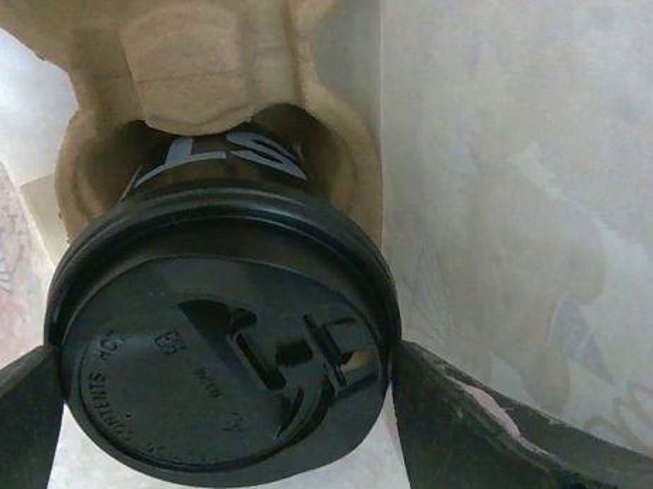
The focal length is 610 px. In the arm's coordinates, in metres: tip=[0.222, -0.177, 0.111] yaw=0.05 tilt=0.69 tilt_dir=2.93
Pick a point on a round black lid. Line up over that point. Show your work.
Round black lid: at (224, 325)
Where the gripper would land: (227, 353)
Error right in the image ≈ 0.006 m
Error up in the image ≈ 0.020 m
Image right, in the arm's axes = (cos(yaw), sin(yaw)) = (cos(0.05), sin(0.05)) = (0.999, 0.050)
Image up, in the arm's axes = (-sin(yaw), cos(yaw)) = (-0.050, 0.999)
Move = error right × image right + error up × image up = 0.006 × (0.999, 0.050) + 0.020 × (-0.050, 0.999) = (0.005, 0.020) m
Target = tip + move = (0.222, -0.177) + (0.005, 0.020) = (0.227, -0.157) m
Length of the move = √(0.005² + 0.020²) = 0.021 m
Already lined up (within 0.02 m)? 0.021 ≥ 0.02, so no
